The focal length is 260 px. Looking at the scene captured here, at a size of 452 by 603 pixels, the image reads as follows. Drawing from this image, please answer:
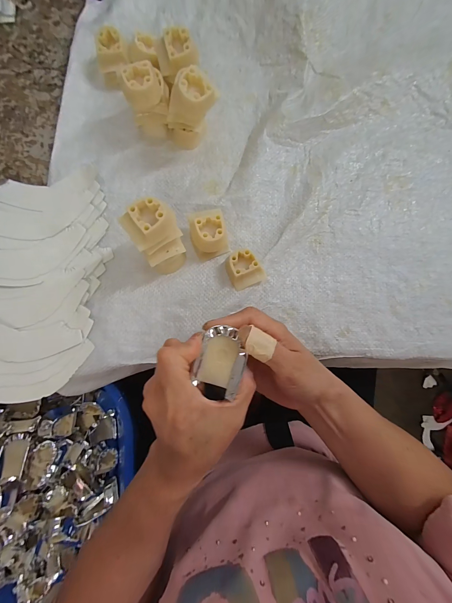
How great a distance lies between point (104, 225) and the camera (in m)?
0.30

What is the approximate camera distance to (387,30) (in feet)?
1.24

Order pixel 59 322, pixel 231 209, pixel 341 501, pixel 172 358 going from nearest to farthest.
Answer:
pixel 172 358, pixel 341 501, pixel 59 322, pixel 231 209

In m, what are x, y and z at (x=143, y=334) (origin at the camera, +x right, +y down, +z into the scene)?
(-0.089, 0.035, 0.282)

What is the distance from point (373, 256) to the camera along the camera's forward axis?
32.3 centimetres

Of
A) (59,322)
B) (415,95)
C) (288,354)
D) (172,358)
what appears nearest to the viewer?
(172,358)

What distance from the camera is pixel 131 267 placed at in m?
0.29

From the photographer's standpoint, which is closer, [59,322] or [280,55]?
[59,322]

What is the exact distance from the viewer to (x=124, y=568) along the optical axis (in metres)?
0.21

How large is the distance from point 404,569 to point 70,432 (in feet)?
1.28

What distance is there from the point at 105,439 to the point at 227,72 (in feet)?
1.84

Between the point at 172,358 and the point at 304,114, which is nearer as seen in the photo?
the point at 172,358

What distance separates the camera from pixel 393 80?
349 mm

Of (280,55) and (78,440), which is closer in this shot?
(280,55)

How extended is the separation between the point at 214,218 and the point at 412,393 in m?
1.16

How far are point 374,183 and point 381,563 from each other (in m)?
0.38

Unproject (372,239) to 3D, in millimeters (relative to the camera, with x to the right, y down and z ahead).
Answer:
(183, -77, 327)

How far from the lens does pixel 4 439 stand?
1.061ft

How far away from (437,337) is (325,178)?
0.24 metres

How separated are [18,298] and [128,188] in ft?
0.55

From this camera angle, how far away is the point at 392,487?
246 mm

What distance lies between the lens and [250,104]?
1.123 feet

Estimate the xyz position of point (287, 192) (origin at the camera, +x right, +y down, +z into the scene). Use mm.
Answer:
(77, -136, 327)
